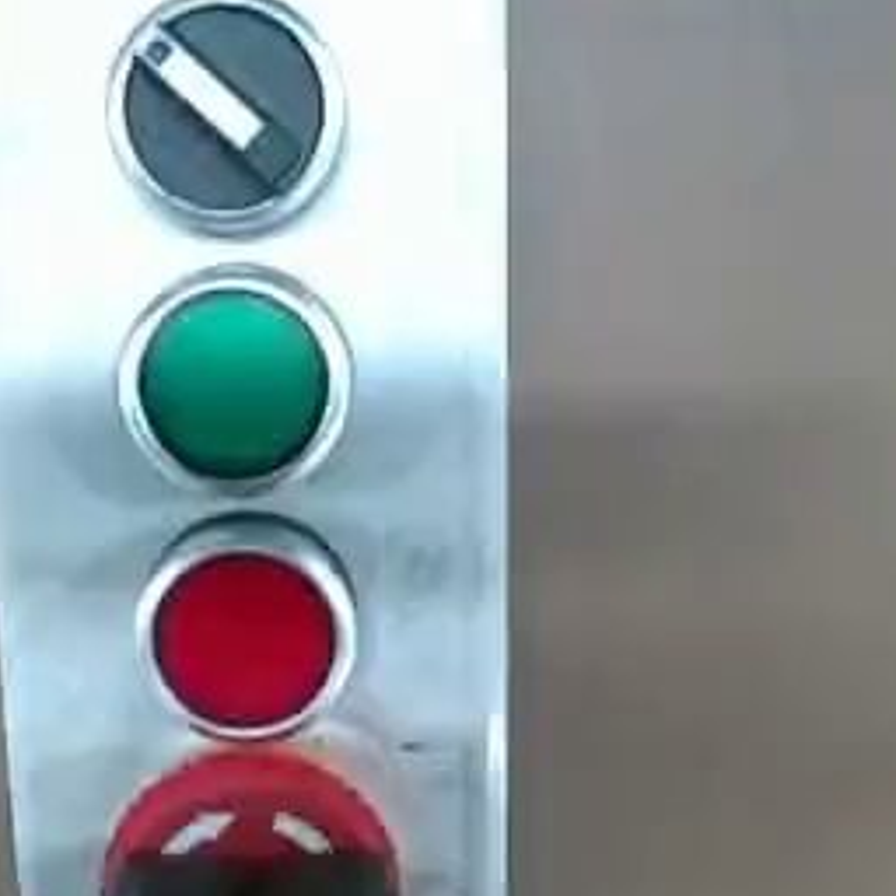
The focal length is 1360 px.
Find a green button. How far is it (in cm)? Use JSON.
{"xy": [236, 376], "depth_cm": 17.2}
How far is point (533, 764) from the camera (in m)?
0.261
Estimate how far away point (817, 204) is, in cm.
24.1
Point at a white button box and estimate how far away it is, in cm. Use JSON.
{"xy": [414, 281], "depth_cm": 17.7}
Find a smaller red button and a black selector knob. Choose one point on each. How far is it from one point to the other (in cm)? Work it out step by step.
Smaller red button: pixel (250, 635), depth ≈ 17.5 cm
Black selector knob: pixel (229, 106), depth ≈ 16.4 cm
Difference across the image ≈ 6.5 cm
Depth difference = 17.5 − 16.4 = 1.1 cm
Distance = √(difference across the image² + depth difference²) = √(6.5² + 1.1²) = 6.6 cm
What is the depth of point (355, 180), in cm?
17.4
